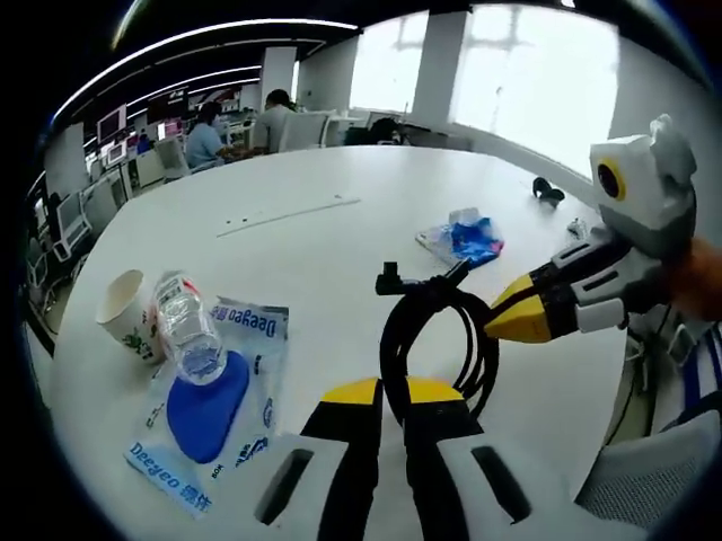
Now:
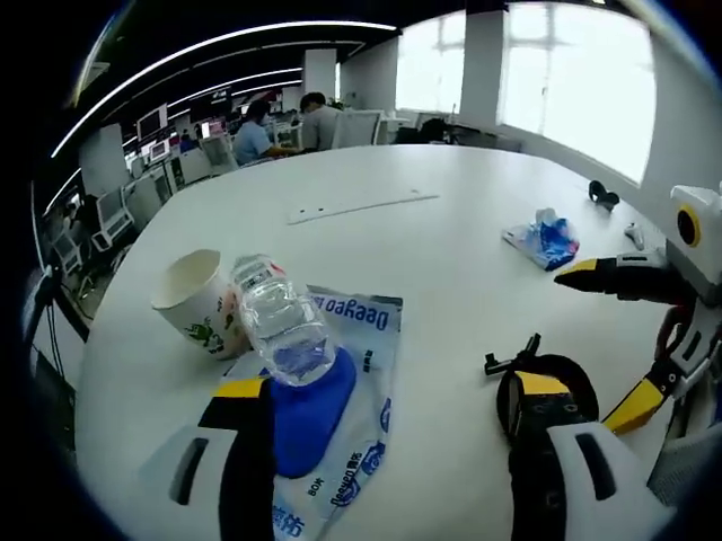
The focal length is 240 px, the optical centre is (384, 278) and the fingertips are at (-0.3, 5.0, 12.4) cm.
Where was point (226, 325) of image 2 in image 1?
[151, 334]
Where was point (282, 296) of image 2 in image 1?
[184, 310]
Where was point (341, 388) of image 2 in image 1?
[235, 388]
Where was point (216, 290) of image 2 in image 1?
[140, 305]
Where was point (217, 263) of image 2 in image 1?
[139, 282]
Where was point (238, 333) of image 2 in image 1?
[160, 340]
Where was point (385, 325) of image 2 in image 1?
[273, 332]
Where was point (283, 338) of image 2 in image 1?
[189, 345]
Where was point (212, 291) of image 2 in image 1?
[137, 306]
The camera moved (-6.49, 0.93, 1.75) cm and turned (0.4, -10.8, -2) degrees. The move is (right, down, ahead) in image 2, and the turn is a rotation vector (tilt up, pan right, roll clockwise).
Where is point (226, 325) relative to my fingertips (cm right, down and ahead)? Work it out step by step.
Same point in image 1: (151, 334)
Lens distortion: too large to triangulate
Estimated depth ≈ 16.3 cm
Right of the camera ≈ -13.0 cm
Down from the camera ≈ 3.9 cm
From the fingertips = (right, down, depth) - fingertips = (-13.0, 3.9, 16.3) - (-0.3, 5.0, 12.4) = (-12.7, -1.1, 3.9) cm
Would the fingertips close on that exact spot? no
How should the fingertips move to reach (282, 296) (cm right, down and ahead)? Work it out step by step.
Same point in image 1: (184, 310)
Lens distortion: too large to triangulate
Estimated depth ≈ 15.5 cm
Right of the camera ≈ -7.1 cm
Down from the camera ≈ 1.3 cm
From the fingertips = (right, down, depth) - fingertips = (-7.1, 1.3, 15.5) - (-0.3, 5.0, 12.4) = (-6.8, -3.7, 3.1) cm
Would the fingertips close on that exact spot? no
